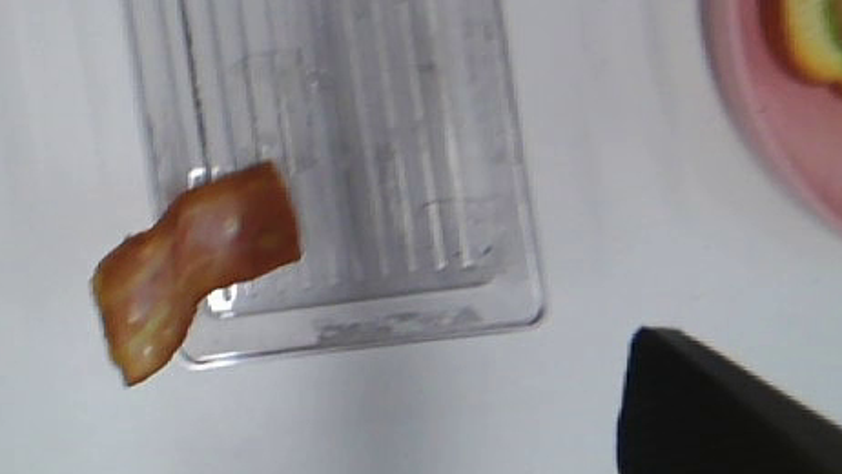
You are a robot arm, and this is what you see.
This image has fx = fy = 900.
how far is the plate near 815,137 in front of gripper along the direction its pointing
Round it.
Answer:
23cm
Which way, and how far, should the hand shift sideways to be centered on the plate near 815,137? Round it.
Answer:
Right: 21cm
